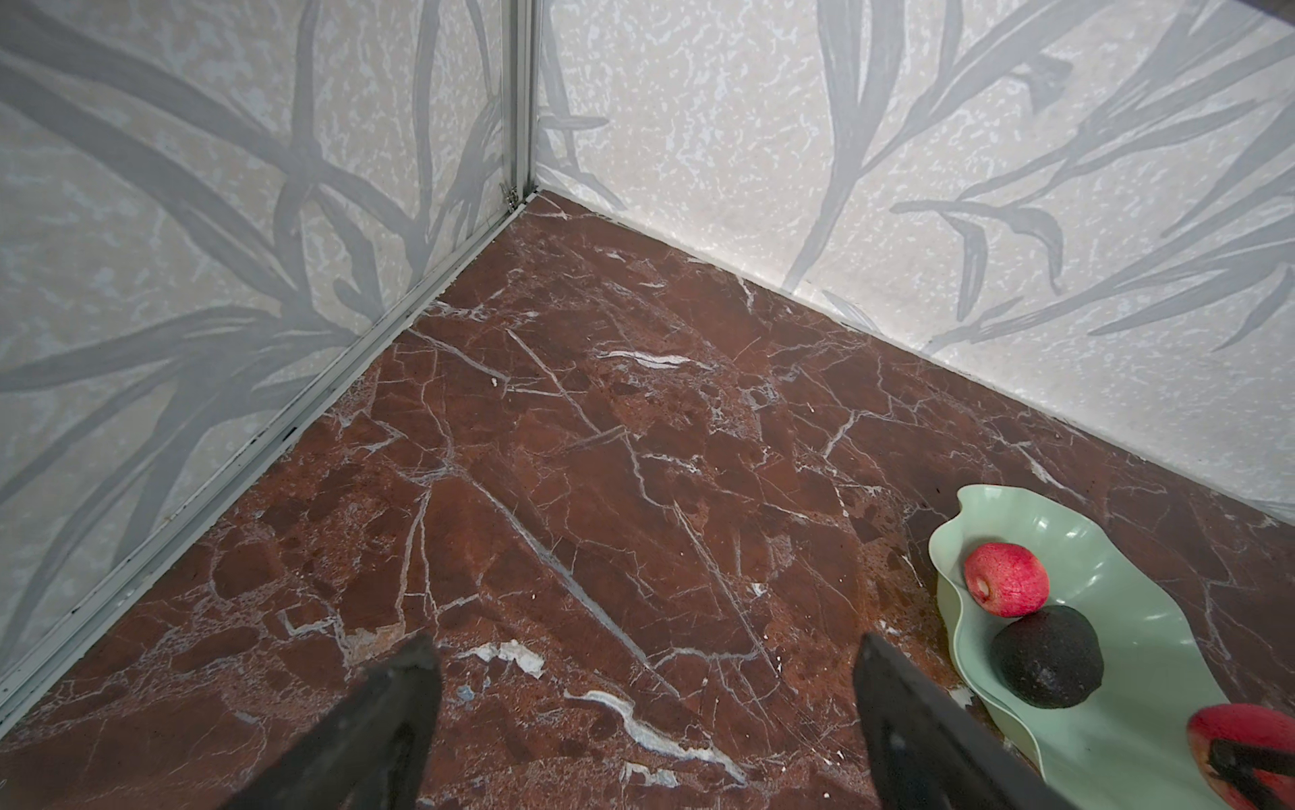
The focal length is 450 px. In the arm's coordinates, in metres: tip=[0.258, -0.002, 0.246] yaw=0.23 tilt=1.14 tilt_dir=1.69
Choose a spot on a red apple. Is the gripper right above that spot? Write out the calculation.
Red apple: at (1005, 575)
Spot straight below the gripper: (544, 741)
Gap right in the image: about 0.346 m
Gap up in the image: about 0.101 m
Image right, in the arm's axes = (cos(yaw), sin(yaw)) = (cos(0.23), sin(0.23)) = (0.974, 0.228)
Image up, in the arm's axes = (-sin(yaw), cos(yaw)) = (-0.228, 0.974)
Move = gap right * image right + gap up * image up = 0.346 * (0.974, 0.228) + 0.101 * (-0.228, 0.974) = (0.314, 0.177) m
Target = tip + move = (0.258, -0.002) + (0.314, 0.177) = (0.572, 0.175) m
Length of the move = sqrt(0.314^2 + 0.177^2) = 0.360 m
Lined up (within 0.02 m)? 0.360 >= 0.02, so no
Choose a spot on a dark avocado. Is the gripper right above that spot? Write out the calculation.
Dark avocado: at (1045, 653)
Spot straight below the gripper: (544, 741)
Gap right in the image: about 0.350 m
Gap up in the image: about 0.047 m
Image right, in the arm's axes = (cos(yaw), sin(yaw)) = (cos(0.23), sin(0.23)) = (0.974, 0.228)
Image up, in the arm's axes = (-sin(yaw), cos(yaw)) = (-0.228, 0.974)
Move = gap right * image right + gap up * image up = 0.350 * (0.974, 0.228) + 0.047 * (-0.228, 0.974) = (0.330, 0.126) m
Target = tip + move = (0.258, -0.002) + (0.330, 0.126) = (0.588, 0.124) m
Length of the move = sqrt(0.330^2 + 0.126^2) = 0.353 m
Lined up (within 0.02 m)? 0.353 >= 0.02, so no
